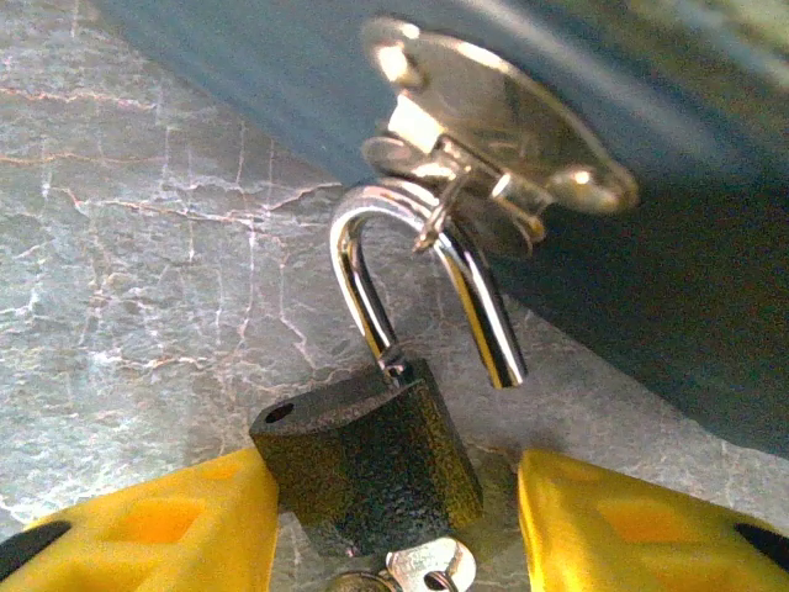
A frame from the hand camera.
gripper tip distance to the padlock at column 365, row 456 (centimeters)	2.2
